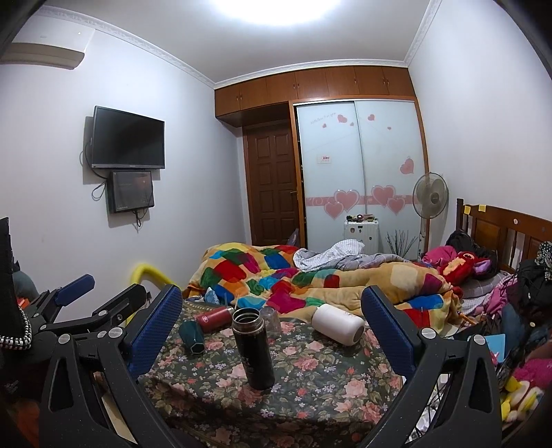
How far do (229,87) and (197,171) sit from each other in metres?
1.304

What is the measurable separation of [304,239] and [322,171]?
816mm

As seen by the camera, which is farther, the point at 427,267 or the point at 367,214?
the point at 367,214

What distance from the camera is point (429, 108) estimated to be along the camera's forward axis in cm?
149.9

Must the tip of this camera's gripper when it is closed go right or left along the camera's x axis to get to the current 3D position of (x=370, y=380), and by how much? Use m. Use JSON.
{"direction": "right", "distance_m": 0.234}

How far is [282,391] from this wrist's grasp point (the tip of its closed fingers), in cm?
40.7

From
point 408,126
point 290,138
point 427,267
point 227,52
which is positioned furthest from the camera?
point 290,138

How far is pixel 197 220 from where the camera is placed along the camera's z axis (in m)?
2.241

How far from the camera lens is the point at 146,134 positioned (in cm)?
138.6

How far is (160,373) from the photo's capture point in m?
0.417

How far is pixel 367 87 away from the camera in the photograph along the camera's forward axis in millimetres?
1891

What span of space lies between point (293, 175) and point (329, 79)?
58.11 inches

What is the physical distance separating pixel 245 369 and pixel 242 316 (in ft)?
0.433

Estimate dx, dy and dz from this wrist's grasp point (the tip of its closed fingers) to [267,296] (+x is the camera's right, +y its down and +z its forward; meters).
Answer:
(-0.010, 0.302, 0.890)

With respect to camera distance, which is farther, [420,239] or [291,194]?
[291,194]

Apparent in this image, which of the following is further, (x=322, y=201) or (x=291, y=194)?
(x=291, y=194)

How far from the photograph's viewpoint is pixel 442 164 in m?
1.506

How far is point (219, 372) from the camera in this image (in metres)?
0.439

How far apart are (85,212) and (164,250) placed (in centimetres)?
83.3

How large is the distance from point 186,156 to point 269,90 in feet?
4.327

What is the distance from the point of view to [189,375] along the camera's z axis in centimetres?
42.3

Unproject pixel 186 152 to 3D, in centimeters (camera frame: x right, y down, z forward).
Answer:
(-86.9, -79.3, 201.6)

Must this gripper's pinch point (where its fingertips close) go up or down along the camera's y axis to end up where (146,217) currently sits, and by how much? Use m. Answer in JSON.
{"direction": "up", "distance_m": 0.119}

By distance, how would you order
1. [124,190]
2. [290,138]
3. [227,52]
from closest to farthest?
1. [124,190]
2. [227,52]
3. [290,138]

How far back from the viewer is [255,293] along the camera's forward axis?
1.060 meters

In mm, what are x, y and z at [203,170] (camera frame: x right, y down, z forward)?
(-767, -671, 2344)

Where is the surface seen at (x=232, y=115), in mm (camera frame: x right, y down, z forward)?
(-490, -1510, 2549)
